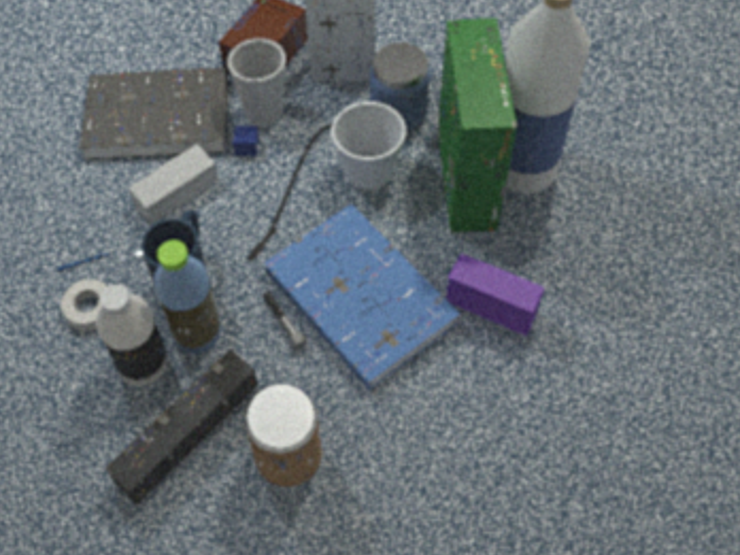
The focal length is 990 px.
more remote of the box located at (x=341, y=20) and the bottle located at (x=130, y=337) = the box
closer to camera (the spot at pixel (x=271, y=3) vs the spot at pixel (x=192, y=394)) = the spot at pixel (x=192, y=394)
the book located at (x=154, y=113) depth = 131.4 centimeters
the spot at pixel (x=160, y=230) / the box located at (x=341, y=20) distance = 37.4 centimeters
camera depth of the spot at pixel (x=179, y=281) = 104.0 centimeters
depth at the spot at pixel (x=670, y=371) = 115.5 centimeters
